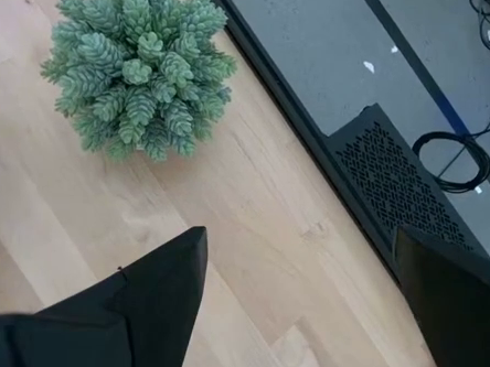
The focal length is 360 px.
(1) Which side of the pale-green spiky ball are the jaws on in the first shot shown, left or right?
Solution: right
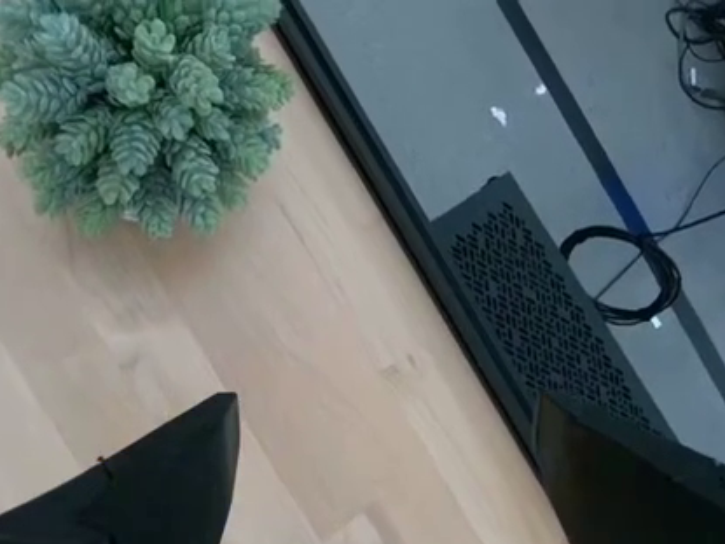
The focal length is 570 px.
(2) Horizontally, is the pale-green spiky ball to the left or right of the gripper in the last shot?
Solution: left
